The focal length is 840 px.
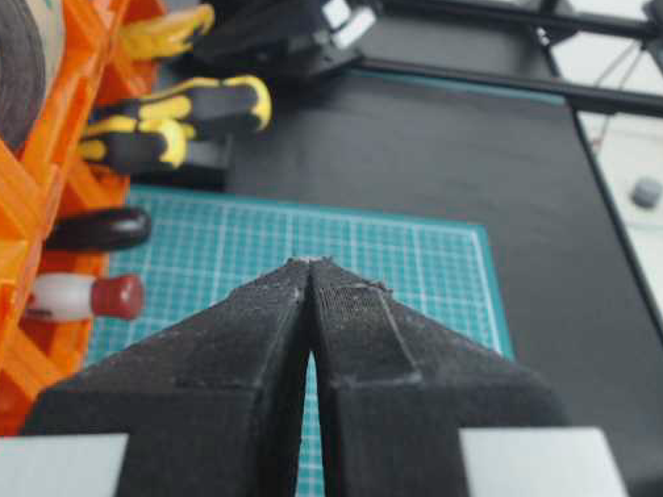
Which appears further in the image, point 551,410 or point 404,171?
point 404,171

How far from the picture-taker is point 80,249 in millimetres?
366

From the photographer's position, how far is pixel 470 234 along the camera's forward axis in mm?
679

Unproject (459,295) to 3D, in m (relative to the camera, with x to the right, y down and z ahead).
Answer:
(0.095, 0.035, 0.624)

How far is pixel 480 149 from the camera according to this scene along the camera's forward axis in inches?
30.44

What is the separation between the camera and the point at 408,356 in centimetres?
8.6

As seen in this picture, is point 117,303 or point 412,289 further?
point 412,289

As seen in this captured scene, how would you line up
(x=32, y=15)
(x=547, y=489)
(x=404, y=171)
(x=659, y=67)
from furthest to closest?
(x=659, y=67), (x=404, y=171), (x=32, y=15), (x=547, y=489)

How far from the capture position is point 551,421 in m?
0.071

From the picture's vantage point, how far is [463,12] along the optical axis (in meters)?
0.966

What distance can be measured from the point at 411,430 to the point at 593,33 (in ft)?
3.356

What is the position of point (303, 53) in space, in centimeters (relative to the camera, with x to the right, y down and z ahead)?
(-2.7, -18.6, 79.5)

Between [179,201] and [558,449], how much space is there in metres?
0.593

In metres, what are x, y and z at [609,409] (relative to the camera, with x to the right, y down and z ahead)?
(0.190, 0.110, 0.572)

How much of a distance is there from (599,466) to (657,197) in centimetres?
217.9

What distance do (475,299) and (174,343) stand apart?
1.784 feet

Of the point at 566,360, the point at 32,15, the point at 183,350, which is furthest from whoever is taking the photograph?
the point at 566,360

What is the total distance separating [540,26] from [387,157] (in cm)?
36.4

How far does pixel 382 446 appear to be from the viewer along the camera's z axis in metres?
0.068

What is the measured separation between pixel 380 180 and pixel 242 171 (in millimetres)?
117

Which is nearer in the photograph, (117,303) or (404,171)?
(117,303)

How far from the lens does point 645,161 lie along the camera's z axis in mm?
2254

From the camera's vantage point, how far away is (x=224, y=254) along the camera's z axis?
609mm
